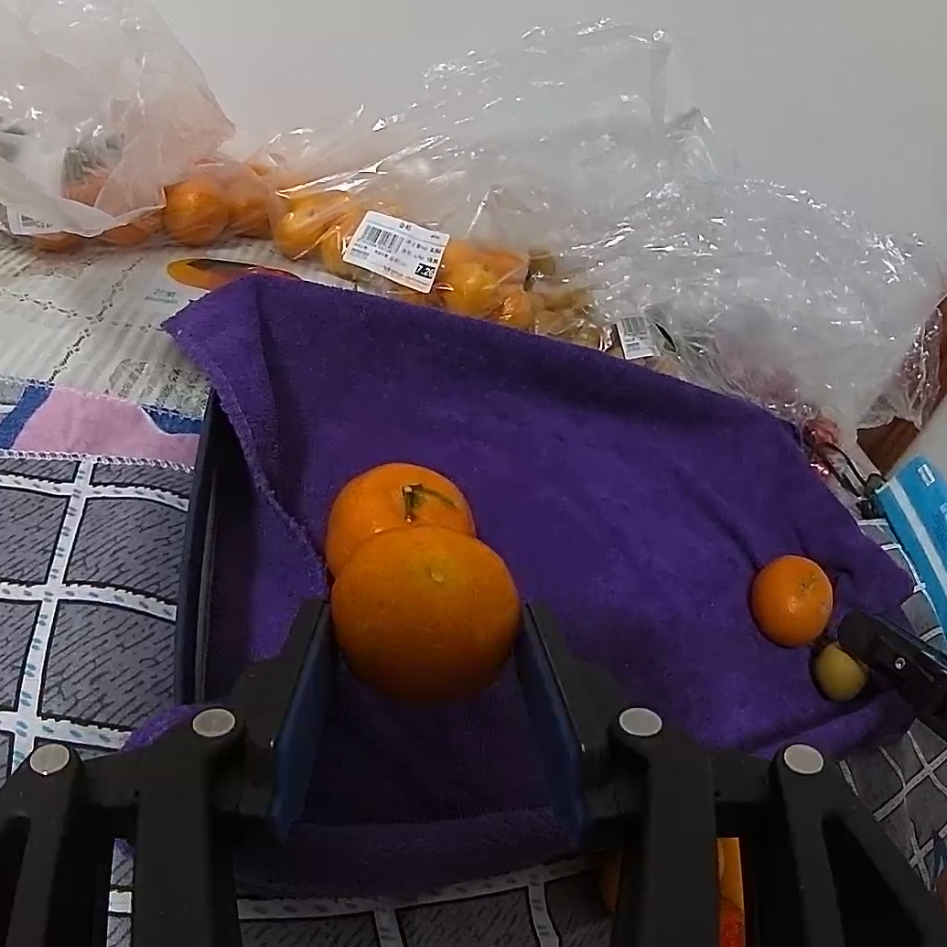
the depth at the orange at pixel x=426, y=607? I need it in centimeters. 10.4 cm
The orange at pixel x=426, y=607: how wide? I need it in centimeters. 3.8 cm
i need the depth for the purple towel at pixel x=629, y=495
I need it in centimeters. 25.0 cm
